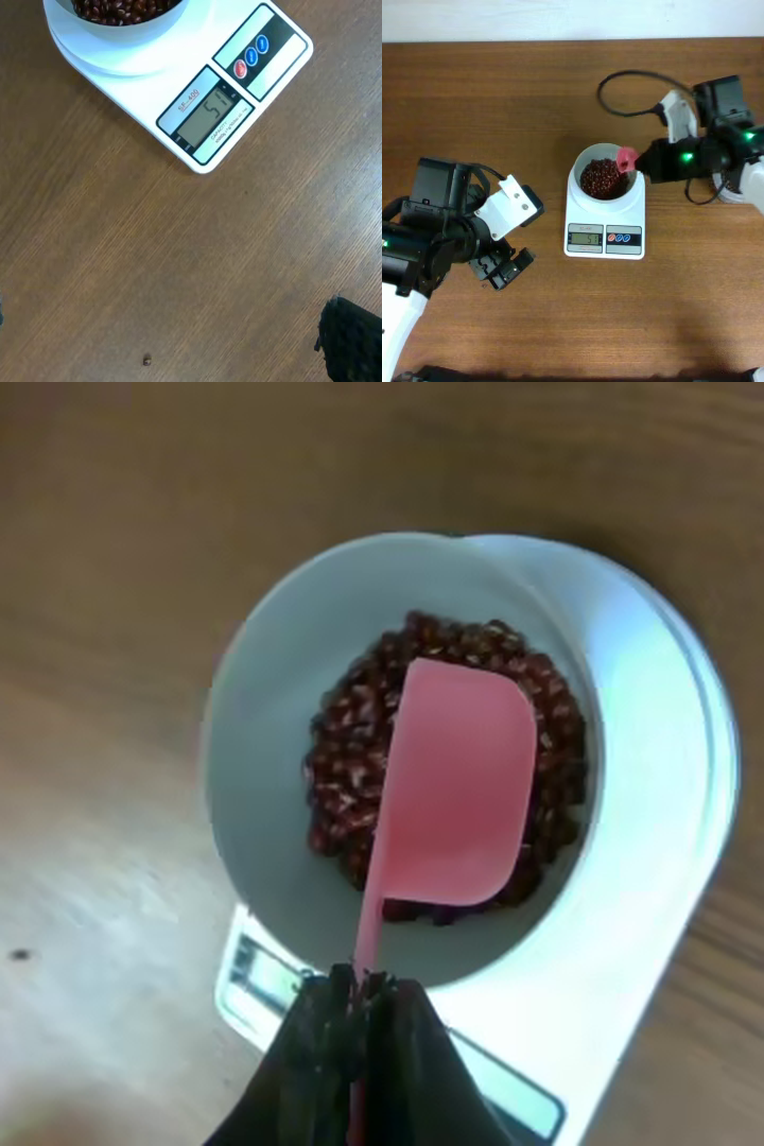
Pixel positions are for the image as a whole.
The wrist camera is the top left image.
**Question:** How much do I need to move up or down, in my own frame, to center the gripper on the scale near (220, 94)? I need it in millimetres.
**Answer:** 18 mm up

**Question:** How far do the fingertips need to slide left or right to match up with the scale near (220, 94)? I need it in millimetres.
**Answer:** 46 mm to the right

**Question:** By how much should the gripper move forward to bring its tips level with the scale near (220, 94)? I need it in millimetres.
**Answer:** About 226 mm

